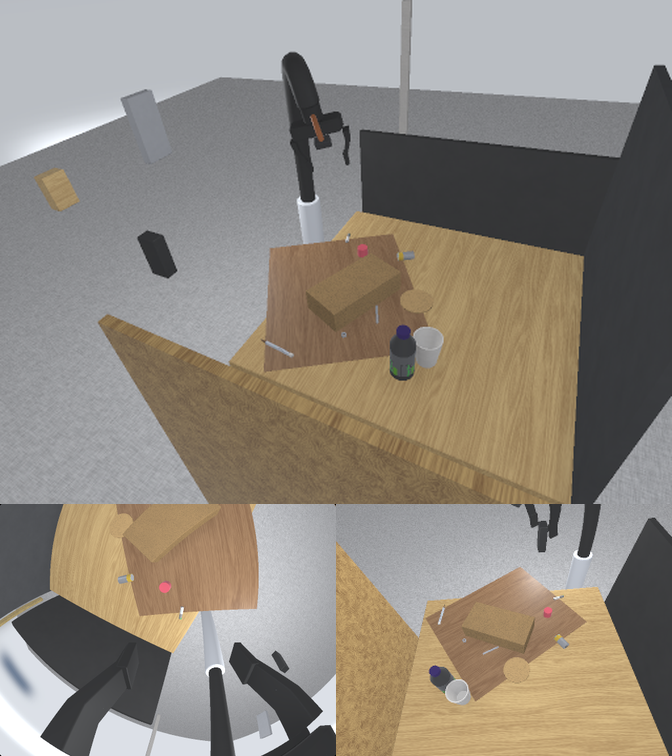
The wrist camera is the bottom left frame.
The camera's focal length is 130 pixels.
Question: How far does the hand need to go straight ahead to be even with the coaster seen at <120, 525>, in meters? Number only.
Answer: 0.319

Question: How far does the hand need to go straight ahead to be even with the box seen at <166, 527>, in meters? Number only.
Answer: 0.232

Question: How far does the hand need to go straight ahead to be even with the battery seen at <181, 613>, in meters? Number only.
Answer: 0.309

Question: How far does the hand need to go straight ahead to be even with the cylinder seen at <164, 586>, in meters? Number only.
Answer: 0.289

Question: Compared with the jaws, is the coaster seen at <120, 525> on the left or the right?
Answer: left

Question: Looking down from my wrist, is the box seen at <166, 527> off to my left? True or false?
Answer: True.

